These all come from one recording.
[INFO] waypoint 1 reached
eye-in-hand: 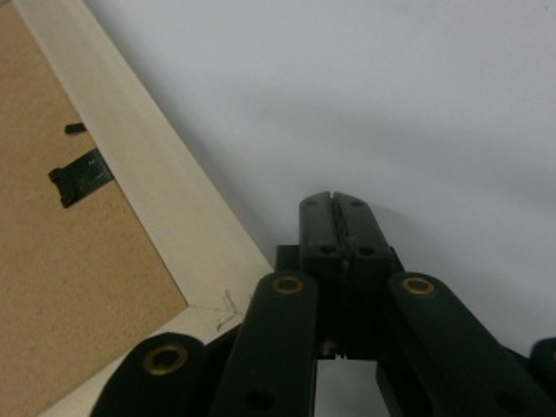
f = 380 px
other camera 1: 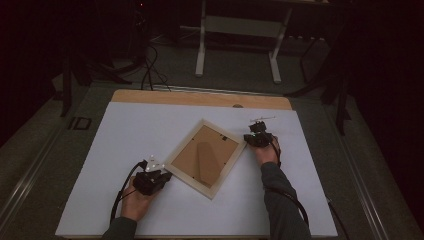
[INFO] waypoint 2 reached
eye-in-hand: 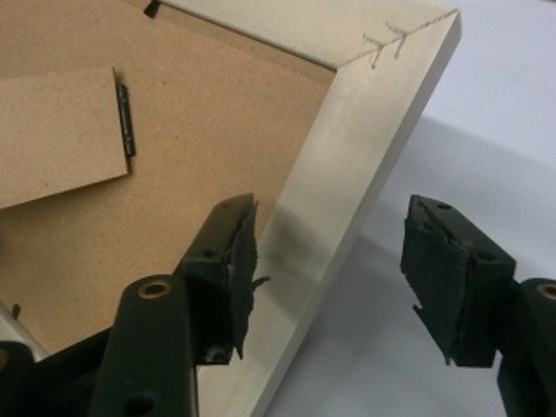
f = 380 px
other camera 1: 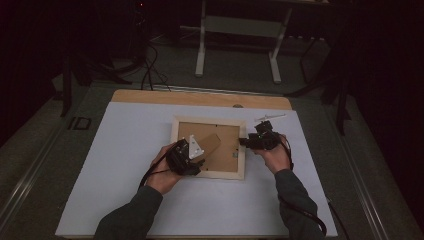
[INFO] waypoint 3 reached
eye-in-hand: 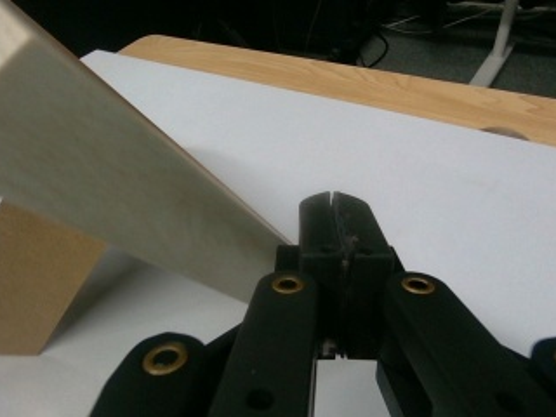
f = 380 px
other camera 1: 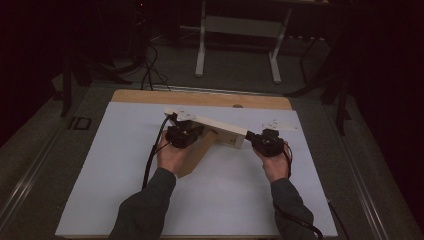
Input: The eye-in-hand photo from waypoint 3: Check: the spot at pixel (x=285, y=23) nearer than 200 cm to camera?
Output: yep
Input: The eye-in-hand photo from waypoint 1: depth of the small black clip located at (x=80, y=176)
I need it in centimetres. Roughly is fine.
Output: Around 14 cm.
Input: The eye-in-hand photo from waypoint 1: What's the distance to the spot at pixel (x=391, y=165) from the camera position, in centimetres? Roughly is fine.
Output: Around 13 cm.
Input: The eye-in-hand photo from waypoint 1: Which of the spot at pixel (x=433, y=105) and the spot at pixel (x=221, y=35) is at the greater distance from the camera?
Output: Probably the spot at pixel (x=221, y=35).
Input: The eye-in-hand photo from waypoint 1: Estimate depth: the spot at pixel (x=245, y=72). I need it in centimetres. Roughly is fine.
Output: 15 cm.
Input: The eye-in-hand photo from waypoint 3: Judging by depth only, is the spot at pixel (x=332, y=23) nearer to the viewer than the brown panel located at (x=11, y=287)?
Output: nope
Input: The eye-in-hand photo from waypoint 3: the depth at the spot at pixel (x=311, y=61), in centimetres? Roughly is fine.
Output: The spot at pixel (x=311, y=61) sits about 47 cm away.
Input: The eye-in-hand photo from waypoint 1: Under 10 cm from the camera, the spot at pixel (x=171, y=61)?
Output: nope
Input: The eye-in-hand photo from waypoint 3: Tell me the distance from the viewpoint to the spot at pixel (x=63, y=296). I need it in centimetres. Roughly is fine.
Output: 21 cm from the camera.
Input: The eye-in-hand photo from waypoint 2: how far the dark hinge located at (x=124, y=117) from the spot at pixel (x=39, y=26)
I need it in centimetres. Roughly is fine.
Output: roughly 7 cm
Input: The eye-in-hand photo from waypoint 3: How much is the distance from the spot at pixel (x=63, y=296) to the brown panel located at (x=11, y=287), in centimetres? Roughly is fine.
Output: Straight line: 3 cm.
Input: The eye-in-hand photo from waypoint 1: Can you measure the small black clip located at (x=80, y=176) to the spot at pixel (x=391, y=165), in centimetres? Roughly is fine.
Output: It's about 11 cm.
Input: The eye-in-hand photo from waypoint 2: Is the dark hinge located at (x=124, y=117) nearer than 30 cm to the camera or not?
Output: yep
